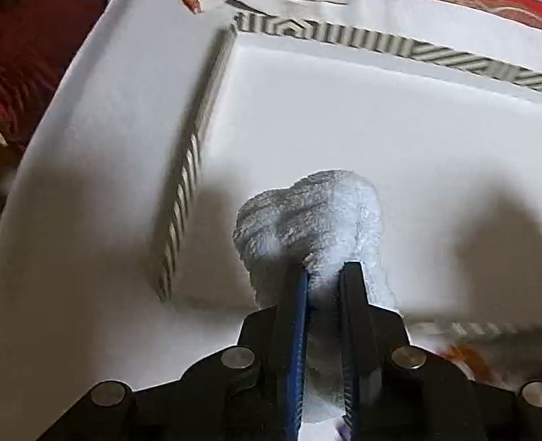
### In this picture, how far from the camera is the pale blue scrunchie located at (311, 220)? Roughly is fine.
12 cm.

### Can you tell if the point at (407, 161) is more than 60 cm away from the camera?
No.

### Can you see whether the white-covered table located at (85, 325) or the point at (417, 405) is farther from the camera?
The white-covered table located at (85, 325).

### Quick one: depth of the point at (278, 115)? Roughly is fine.
30 cm.

